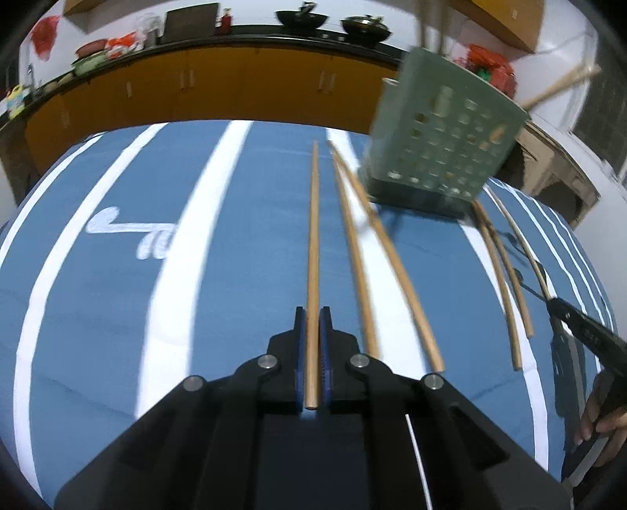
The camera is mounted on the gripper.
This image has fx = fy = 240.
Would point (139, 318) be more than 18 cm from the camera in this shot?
No
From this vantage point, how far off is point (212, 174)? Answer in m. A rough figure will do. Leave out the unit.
0.20
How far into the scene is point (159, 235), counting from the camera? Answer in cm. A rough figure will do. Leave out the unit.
15
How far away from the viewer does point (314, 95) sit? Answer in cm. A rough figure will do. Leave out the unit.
109
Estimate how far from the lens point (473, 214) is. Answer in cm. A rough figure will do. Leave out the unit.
24
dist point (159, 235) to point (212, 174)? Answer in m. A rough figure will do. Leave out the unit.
0.08
